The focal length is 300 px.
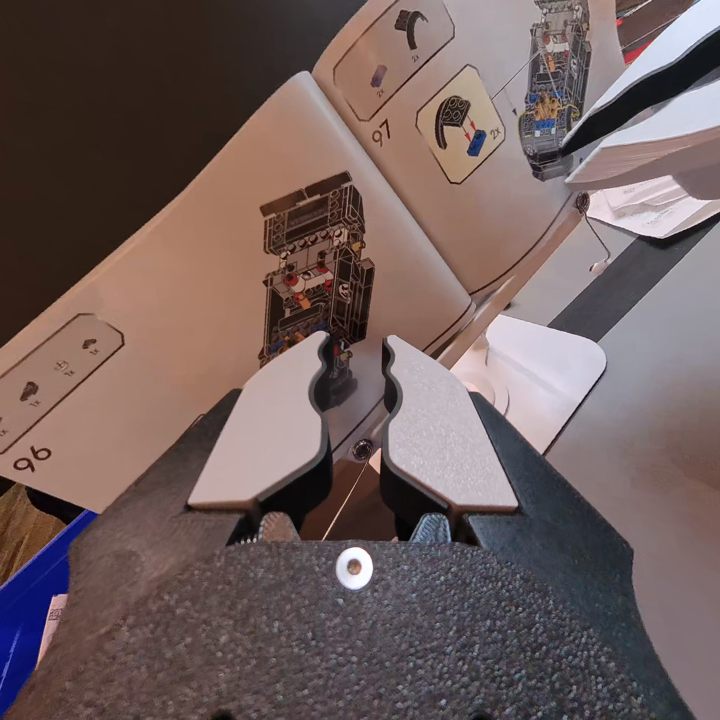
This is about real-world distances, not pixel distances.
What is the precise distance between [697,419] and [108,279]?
1.172ft

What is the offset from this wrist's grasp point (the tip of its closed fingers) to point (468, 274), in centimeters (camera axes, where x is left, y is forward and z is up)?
(-5.7, 1.2, 3.4)

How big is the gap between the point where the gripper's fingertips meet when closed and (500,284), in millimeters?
84

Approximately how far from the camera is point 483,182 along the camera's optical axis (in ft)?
0.47

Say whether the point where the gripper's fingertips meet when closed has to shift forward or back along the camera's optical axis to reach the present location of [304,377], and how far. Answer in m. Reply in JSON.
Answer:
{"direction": "back", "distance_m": 0.046}

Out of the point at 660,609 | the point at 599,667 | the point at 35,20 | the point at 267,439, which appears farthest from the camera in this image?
the point at 660,609

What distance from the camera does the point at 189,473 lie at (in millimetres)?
68

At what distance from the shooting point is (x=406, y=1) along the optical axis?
116 mm

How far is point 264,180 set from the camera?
11.5cm

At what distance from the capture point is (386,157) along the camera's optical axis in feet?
0.42

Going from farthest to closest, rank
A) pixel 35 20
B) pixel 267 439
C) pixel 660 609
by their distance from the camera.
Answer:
pixel 660 609 → pixel 35 20 → pixel 267 439

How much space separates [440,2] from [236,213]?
116 mm

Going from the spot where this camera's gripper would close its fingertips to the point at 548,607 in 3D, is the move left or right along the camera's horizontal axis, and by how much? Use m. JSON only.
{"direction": "right", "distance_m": 0.029}

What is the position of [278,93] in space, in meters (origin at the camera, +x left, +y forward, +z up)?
(0.030, 0.110, 0.097)

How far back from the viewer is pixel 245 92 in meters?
0.12

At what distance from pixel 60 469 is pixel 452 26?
23.0 centimetres

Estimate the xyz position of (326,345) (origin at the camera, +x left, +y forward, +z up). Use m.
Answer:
(0.013, 0.118, 0.005)

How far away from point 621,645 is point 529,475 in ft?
0.10

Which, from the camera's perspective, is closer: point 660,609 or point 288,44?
point 288,44

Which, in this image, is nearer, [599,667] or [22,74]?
[599,667]

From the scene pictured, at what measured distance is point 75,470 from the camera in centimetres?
11.3

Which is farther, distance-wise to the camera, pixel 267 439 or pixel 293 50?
pixel 293 50

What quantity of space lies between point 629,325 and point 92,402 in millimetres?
386

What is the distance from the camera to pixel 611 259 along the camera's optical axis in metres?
0.33

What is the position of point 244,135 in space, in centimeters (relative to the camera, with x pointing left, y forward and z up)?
(4.2, 11.0, 8.2)

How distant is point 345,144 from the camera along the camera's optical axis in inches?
4.78

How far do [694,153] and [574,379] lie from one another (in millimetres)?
195
